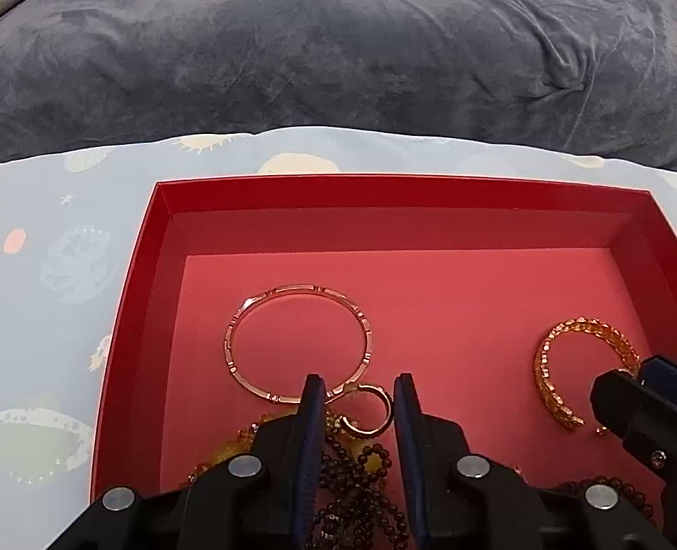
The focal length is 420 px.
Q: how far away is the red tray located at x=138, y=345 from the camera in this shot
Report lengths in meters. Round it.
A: 0.14 m
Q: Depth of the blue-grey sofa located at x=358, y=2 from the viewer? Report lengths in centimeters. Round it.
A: 54 cm
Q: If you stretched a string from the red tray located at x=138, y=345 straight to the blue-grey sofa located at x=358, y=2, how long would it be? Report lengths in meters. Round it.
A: 0.60 m
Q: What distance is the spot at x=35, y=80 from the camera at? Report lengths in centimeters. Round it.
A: 53 cm
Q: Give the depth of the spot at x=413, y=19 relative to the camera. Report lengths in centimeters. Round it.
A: 55 cm
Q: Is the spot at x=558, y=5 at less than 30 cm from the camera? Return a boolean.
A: False
